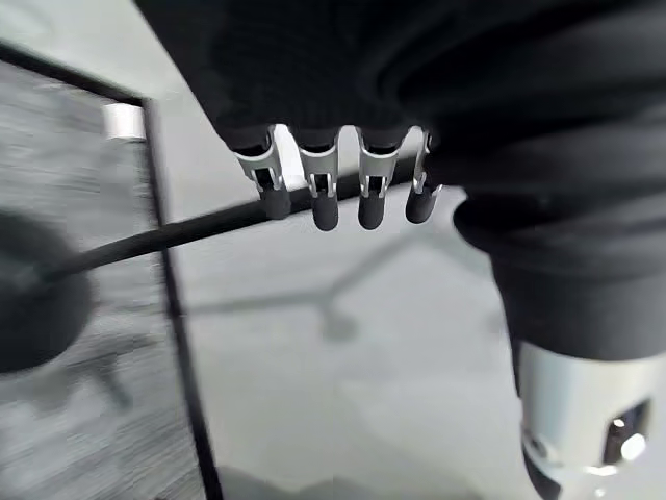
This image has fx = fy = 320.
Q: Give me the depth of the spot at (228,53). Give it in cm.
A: About 6.3 centimeters.
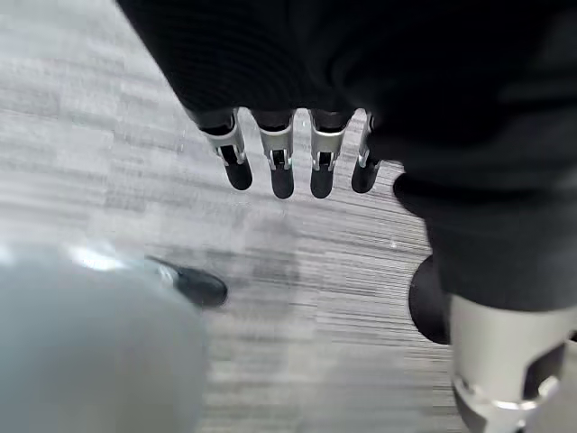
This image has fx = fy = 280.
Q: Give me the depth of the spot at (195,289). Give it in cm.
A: About 51.9 centimeters.
